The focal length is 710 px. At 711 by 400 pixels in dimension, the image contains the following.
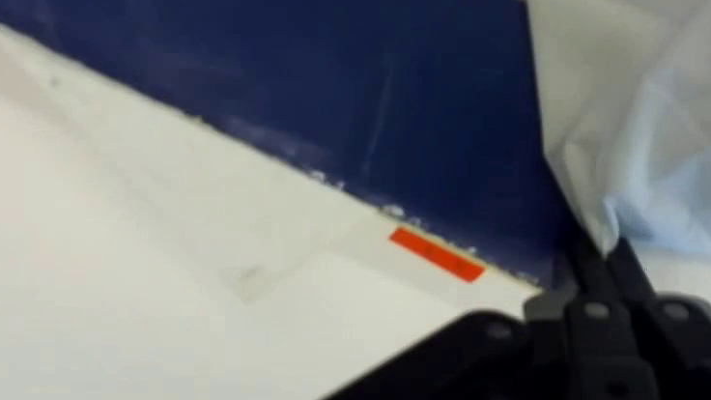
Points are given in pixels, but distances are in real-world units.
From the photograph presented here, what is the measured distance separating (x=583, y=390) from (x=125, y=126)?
10.9 cm

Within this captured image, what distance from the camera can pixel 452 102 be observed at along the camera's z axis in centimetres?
15.8

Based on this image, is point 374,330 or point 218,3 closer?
point 218,3

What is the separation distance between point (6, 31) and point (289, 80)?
54 mm

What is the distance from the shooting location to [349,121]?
0.515 feet

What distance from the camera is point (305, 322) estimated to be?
21.8cm

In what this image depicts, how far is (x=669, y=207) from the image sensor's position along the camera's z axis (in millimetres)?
151

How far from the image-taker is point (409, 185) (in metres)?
0.162

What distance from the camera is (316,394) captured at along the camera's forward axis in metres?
0.225

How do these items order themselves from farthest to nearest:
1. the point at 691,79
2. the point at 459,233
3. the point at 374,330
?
the point at 374,330
the point at 459,233
the point at 691,79

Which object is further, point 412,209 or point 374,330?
point 374,330

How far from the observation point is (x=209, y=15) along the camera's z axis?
0.148m

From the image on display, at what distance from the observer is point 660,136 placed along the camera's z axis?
0.148 metres

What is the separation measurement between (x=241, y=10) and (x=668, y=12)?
0.091 meters

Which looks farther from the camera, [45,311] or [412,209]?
[45,311]

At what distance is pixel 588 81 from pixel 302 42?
0.063 metres

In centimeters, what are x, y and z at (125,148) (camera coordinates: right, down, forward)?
(-4.8, -1.1, 15.9)

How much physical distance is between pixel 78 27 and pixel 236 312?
0.323 ft

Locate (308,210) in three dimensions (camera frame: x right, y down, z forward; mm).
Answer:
(-10, 2, 165)

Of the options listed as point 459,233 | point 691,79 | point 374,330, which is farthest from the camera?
point 374,330

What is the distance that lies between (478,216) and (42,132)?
0.395 feet

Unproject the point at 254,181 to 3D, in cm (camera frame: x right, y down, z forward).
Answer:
(-2.2, -0.4, 16.2)

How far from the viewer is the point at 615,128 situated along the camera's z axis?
0.499 ft
